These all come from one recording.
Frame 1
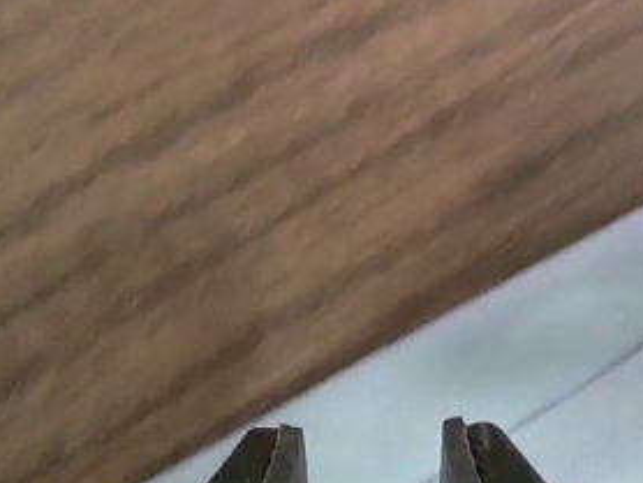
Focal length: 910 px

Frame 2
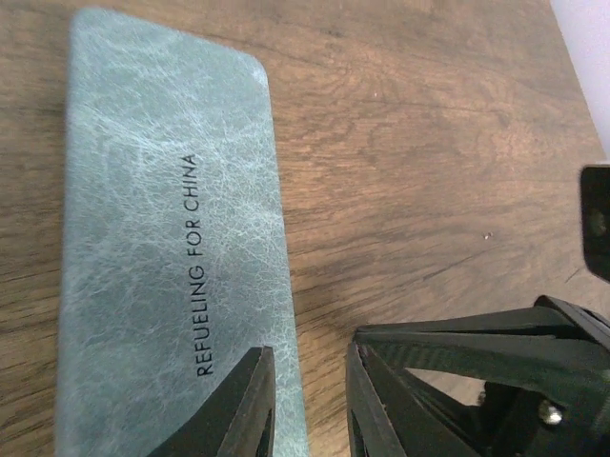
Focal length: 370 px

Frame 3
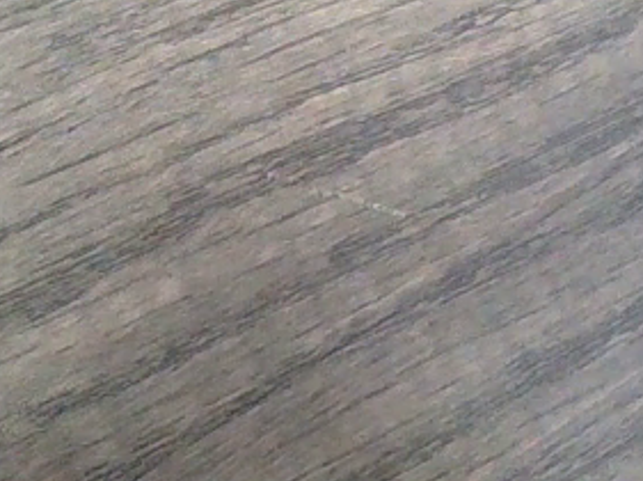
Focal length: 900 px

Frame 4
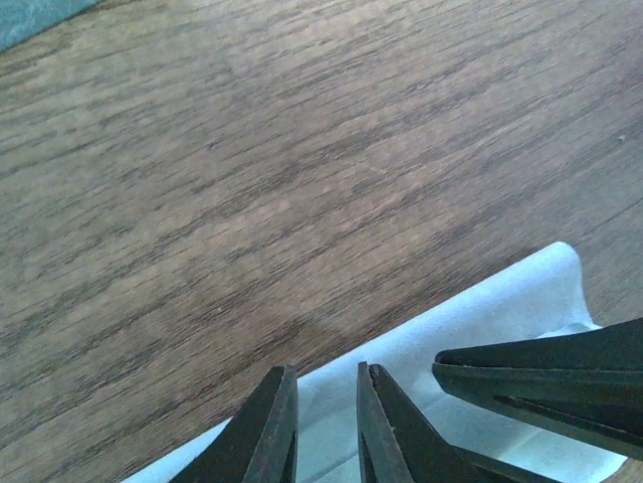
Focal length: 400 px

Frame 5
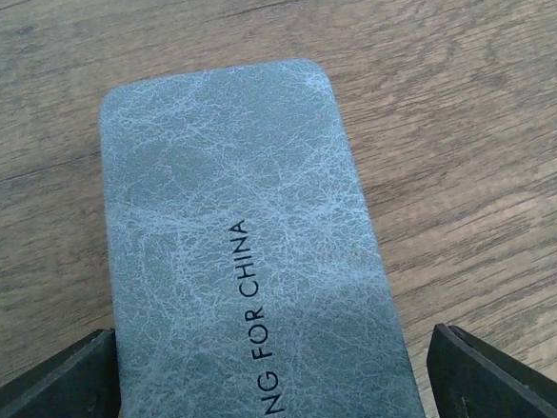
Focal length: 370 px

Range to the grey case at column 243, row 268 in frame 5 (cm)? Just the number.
8.8
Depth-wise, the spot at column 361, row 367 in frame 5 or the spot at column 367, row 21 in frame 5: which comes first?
spot at column 361, row 367 in frame 5
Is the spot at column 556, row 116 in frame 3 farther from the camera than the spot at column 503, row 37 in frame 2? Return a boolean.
False
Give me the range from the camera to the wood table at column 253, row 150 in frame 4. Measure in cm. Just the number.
11.1
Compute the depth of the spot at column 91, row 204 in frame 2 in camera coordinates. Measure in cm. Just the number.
9.8
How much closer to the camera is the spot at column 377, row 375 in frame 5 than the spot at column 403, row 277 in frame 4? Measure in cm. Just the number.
3.1
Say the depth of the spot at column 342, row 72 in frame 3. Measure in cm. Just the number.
12.1
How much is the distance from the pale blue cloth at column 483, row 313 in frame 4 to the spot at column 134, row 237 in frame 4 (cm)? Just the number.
9.8
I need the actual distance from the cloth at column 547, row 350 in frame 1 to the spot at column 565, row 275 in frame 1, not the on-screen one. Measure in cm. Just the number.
1.4
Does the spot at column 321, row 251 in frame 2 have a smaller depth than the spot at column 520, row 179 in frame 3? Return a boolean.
False
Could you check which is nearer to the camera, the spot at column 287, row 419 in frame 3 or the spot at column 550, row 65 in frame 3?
spot at column 287, row 419 in frame 3
